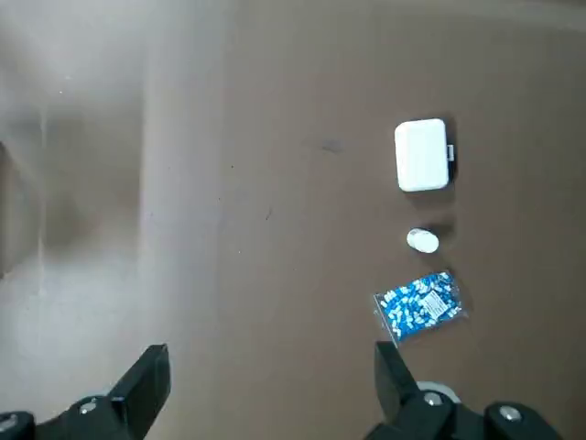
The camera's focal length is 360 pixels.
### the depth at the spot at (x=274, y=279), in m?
0.595 m

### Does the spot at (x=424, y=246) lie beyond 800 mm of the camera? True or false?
false

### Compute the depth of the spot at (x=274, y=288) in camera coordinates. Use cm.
59.7 cm

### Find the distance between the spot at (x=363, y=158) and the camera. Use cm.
57.9 cm

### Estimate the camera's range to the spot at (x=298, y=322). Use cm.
60.3 cm

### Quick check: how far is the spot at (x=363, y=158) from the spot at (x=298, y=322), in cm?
29.5 cm

